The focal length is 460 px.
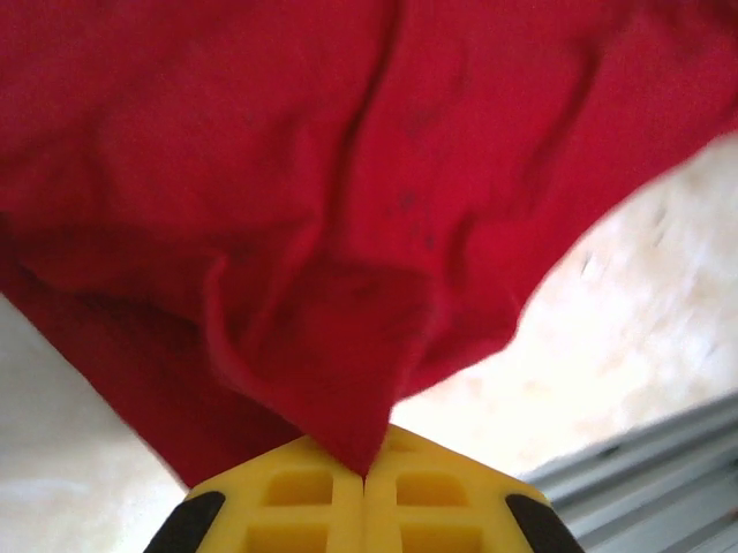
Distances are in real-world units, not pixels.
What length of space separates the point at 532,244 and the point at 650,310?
0.105m

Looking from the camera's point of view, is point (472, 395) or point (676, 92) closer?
point (472, 395)

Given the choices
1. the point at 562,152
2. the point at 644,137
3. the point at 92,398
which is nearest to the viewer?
the point at 92,398

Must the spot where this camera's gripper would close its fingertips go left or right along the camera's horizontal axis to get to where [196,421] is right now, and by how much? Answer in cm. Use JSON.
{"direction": "left", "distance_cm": 6.3}

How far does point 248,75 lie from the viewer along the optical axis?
0.636 feet

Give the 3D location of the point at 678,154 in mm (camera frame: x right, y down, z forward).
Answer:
(220, -87, 312)

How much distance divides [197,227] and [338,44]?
11.0cm

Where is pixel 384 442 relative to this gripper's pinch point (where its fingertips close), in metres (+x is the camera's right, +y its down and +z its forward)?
(0.003, -0.006, -0.014)

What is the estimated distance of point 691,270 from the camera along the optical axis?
30.8 cm

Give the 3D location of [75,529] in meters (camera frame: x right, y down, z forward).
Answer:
(-0.100, 0.087, 0.157)

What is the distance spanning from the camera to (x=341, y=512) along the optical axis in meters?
0.060

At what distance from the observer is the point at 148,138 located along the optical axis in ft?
0.571

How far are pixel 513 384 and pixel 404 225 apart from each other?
102 millimetres

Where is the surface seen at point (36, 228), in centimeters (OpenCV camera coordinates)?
(-11.6, -1.8, 16.0)

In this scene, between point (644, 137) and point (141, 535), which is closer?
point (141, 535)

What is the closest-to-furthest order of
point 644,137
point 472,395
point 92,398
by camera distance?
1. point 92,398
2. point 472,395
3. point 644,137

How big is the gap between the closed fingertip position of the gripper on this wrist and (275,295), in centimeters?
9.9

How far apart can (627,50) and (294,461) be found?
1.099 ft

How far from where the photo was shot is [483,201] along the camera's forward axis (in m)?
0.240

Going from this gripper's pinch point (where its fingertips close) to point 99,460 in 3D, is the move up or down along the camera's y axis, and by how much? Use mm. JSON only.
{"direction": "down", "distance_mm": 31}

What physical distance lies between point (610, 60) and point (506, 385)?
21.5 centimetres

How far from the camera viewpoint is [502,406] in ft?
0.761

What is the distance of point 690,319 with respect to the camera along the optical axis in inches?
11.84

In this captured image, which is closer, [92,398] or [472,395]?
[92,398]

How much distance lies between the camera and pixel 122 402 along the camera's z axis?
0.166 m

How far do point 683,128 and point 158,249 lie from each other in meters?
0.344

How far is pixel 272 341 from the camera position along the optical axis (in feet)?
0.578
